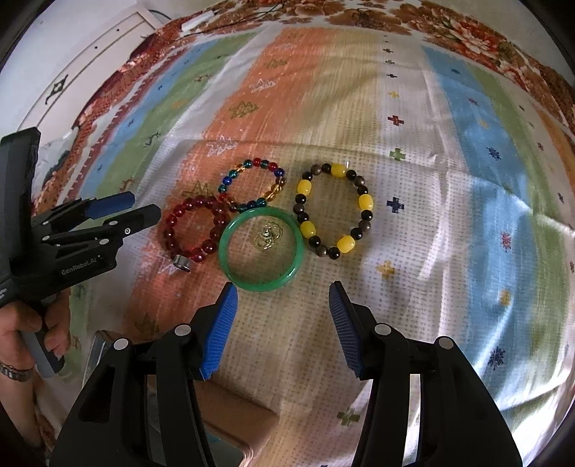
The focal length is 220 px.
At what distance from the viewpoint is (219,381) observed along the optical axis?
0.484ft

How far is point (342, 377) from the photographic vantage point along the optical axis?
0.436 ft

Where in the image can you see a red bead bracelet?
(171,230)

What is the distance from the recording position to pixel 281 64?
0.288m

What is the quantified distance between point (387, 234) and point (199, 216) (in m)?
0.176

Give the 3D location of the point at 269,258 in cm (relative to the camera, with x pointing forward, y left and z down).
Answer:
(18.3, 1.4, 1.9)

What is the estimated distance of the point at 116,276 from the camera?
19.6 centimetres

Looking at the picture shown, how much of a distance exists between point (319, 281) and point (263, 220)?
0.073 m

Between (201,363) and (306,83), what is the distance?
0.327m

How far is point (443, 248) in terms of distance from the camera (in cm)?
15.5

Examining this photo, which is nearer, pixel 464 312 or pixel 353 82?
pixel 464 312

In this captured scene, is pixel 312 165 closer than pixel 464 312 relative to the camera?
No

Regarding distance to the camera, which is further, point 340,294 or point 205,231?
point 205,231

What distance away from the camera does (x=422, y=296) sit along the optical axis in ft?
0.478

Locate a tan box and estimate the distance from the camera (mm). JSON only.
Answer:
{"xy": [237, 417], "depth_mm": 111}

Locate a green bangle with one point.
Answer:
(259, 284)

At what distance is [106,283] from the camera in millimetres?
194

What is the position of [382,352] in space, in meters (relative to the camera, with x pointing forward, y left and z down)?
(0.062, -0.033, 0.040)

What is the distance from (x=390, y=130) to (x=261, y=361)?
254mm

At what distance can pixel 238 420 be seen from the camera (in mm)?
108
